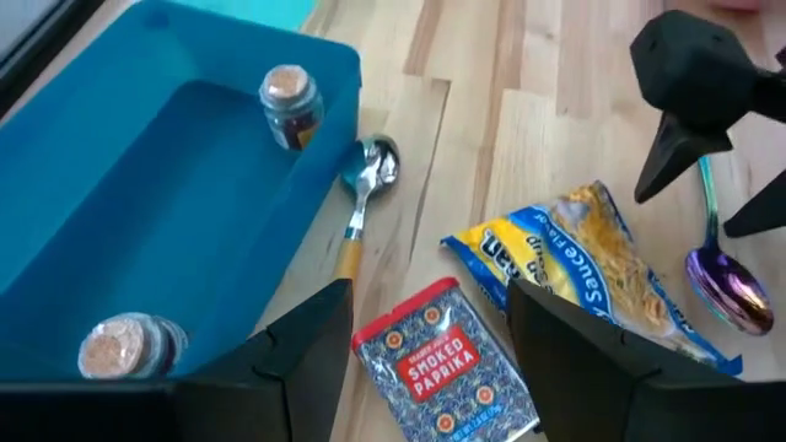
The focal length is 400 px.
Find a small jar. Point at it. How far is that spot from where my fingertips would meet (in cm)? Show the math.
Where the fingertips would meet: pixel (433, 294), depth ~ 11.0 cm
Small jar: pixel (290, 97), depth ~ 25.5 cm
Ahead = object depth - fingertip depth = 25.5 - 11.0 = 14.5 cm
Right of the fingertips ~ -7.8 cm
Down from the fingertips ~ -10.1 cm
Total distance = sqrt(ahead**2 + right**2 + down**2) = sqrt(14.5**2 + (-7.8)**2 + (-10.1)**2) = 19.3 cm
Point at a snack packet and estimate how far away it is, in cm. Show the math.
Pixel: (440, 368)
Edges: (393, 412), (499, 346)
Size in the image = sqrt((499 - 393)**2 + (412 - 346)**2) = 125 px
Physical size ~ 6.0 cm
Distance = focal length * physical size / size in the image = 400 * 6.0 / 125 = 19.2 cm
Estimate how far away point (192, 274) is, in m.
0.264
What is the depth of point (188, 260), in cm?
26.8
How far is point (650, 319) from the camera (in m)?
0.219
